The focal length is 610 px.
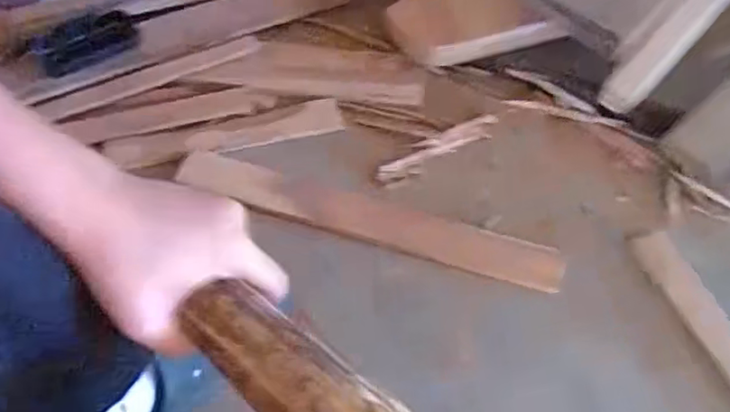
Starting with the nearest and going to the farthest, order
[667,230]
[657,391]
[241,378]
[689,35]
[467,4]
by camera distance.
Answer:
[241,378]
[657,391]
[667,230]
[689,35]
[467,4]

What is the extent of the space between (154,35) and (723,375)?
28.46 inches

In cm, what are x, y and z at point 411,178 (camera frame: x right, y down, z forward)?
(5.1, -3.0, 66.5)

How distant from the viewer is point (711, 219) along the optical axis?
60.9cm

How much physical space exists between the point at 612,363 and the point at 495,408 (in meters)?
0.12

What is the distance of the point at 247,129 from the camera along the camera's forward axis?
0.70 metres

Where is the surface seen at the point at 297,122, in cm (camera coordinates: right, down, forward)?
(-7.7, -9.6, 70.3)

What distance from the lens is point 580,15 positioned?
0.65m

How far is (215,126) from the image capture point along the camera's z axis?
70.5 centimetres

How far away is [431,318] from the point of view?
60.8cm

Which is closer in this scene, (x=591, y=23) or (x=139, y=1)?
(x=591, y=23)

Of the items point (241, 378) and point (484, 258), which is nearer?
point (241, 378)

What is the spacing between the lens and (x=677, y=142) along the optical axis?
63.5 centimetres

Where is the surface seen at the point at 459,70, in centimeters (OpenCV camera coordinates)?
(11.2, -15.9, 70.5)

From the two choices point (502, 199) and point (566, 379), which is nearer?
point (566, 379)

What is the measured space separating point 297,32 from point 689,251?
519 millimetres

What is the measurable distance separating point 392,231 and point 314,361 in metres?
0.33

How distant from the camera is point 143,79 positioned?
0.73 m

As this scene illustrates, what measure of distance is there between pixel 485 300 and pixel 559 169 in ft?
0.57

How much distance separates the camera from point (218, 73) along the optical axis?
0.73m

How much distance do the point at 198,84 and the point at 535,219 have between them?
416 mm

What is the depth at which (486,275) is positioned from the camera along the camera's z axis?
1.990 ft

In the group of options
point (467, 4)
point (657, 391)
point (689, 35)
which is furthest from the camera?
point (467, 4)
